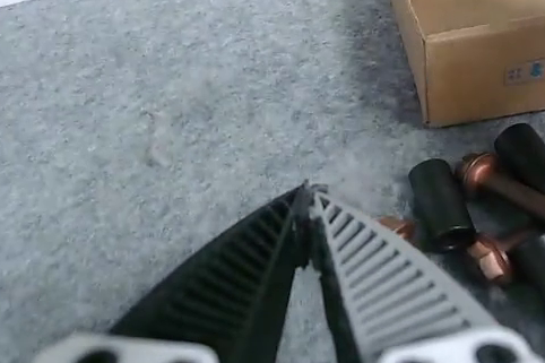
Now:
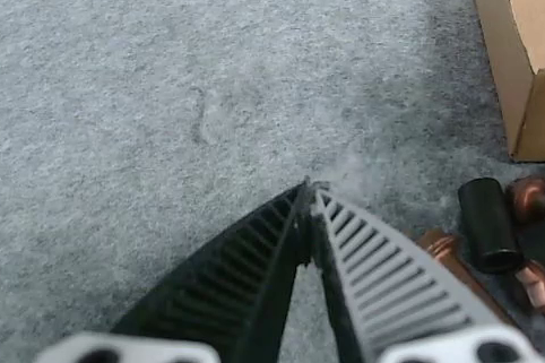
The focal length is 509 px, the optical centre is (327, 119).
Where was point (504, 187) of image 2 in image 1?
[454, 167]
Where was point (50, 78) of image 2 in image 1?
[0, 123]
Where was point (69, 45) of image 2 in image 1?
[17, 88]
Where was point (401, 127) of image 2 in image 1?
[351, 121]
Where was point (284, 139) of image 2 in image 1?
[236, 150]
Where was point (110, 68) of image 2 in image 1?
[60, 104]
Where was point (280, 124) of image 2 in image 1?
[232, 136]
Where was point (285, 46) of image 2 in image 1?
[232, 59]
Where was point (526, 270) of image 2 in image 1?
[477, 244]
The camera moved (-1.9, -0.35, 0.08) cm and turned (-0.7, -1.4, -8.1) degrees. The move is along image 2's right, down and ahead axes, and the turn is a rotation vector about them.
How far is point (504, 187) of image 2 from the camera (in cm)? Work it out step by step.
Match in image 1: (454, 167)
Lens distortion: small
Corrected for the turn = (454, 167) rotated by (0.7, 1.4, 8.1) degrees = (459, 179)
Shift in x = 459 - 504 = -45 px
Pixels from centre = 459 - 327 = 132 px
Depth = (focal length * move right - pixels from centre * move ahead) / shift = (509 * (-1.9) - 132 * 0.08) / (-45) = (-967.1 - 10.56) / (-45) = -977.66 / (-45) = 21.7 cm
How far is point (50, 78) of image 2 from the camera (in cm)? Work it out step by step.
Match in image 1: (0, 123)
Lens distortion: small
Corrected for the turn = (0, 123) rotated by (0.7, 1.4, 8.1) degrees = (20, 72)
Shift in x = 20 - 50 = -30 px
Pixels from centre = 20 - 327 = -307 px
Depth = (focal length * move right - pixels from centre * move ahead) / shift = (509 * (-1.9) - (-307) * 0.08) / (-30) = (-967.1 - (-24.56)) / (-30) = -942.54 / (-30) = 31.4 cm
